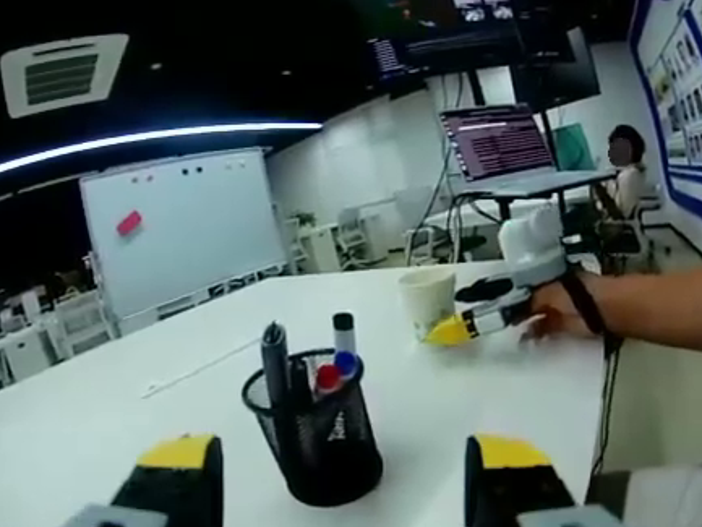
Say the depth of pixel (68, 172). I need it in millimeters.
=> 3657 mm
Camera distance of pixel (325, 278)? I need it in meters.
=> 1.078 m
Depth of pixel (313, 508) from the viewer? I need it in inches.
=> 8.1 in
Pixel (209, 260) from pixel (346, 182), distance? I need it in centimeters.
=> 452.5 cm
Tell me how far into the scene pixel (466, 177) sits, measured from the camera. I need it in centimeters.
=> 83.9 cm
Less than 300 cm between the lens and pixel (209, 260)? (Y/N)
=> Y
